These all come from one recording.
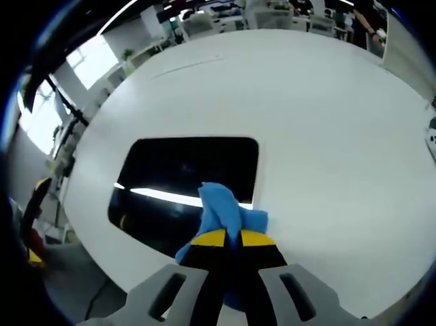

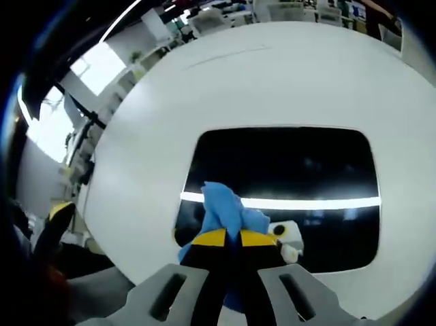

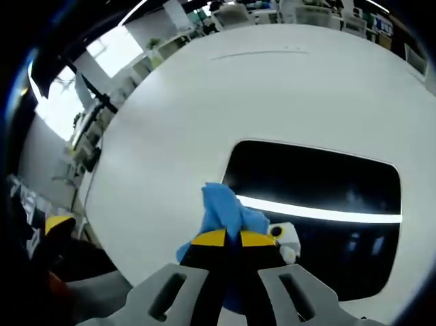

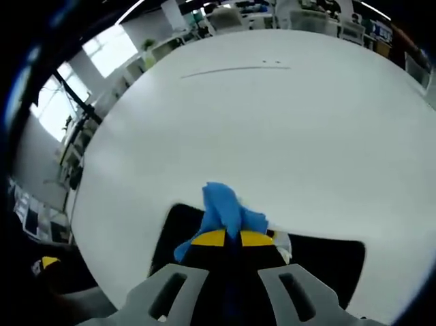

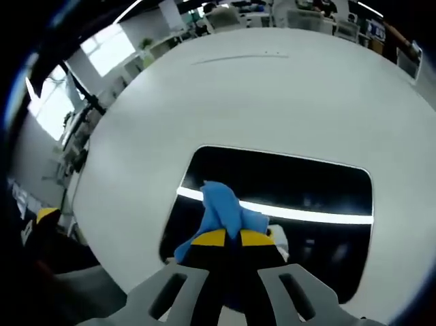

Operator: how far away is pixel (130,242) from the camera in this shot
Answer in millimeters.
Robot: 152
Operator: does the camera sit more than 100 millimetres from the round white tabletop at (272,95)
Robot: Yes
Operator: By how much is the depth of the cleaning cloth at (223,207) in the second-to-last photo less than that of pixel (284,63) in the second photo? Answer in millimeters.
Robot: 115
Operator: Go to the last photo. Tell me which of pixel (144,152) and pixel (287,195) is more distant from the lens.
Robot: pixel (144,152)
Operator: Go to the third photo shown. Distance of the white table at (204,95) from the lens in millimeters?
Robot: 257
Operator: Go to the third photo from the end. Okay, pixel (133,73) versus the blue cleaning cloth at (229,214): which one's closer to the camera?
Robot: blue cleaning cloth at (229,214)
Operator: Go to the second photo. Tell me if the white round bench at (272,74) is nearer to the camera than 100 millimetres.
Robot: No
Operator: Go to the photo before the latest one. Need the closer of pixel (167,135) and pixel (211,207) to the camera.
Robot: pixel (211,207)
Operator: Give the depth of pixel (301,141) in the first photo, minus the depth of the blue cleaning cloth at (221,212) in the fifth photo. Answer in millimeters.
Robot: 49
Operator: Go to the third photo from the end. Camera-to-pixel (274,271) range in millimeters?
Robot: 57
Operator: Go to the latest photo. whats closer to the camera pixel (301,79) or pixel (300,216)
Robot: pixel (300,216)
